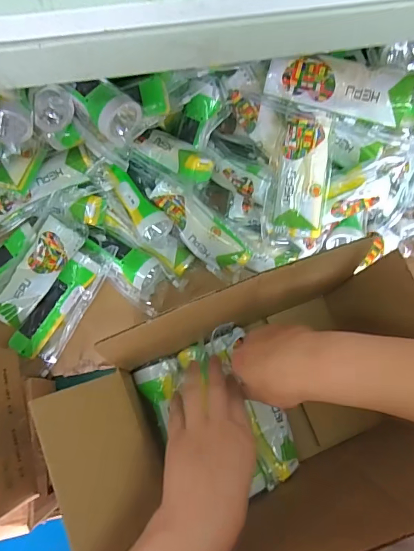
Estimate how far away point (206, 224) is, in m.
0.556
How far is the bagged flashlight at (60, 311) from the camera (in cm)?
59.4
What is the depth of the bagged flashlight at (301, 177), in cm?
52.9
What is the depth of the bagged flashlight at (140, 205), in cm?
59.5
